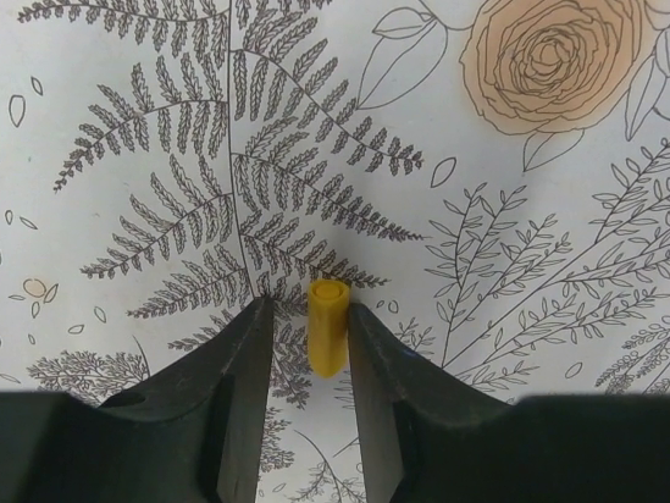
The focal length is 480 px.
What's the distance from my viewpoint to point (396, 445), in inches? Point (396, 445) lies at roughly 2.5 inches from the camera.
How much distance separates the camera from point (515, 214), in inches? The estimated depth of point (515, 214) from the camera is 5.2 inches.
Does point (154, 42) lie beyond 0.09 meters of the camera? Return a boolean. True
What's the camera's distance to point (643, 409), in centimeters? The range from the camera to point (643, 409) is 3.4 centimeters.
